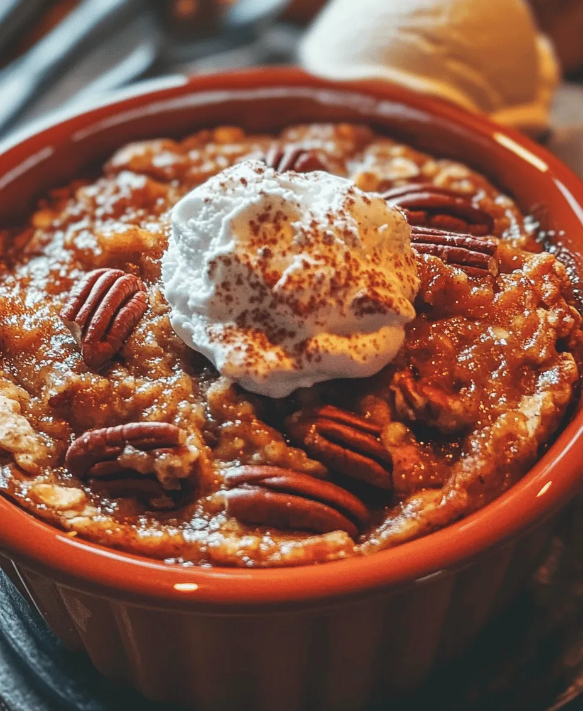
From the image, estimate how long the pecan half @ (291, 501) really is.
2.8 centimeters

Could a parallel gripper set to 9 centimeters close around the whipped cream dollop @ (288, 277)?
yes

How far from the camera would you say the whipped cream dollop @ (288, 277) is?
24.1 centimeters

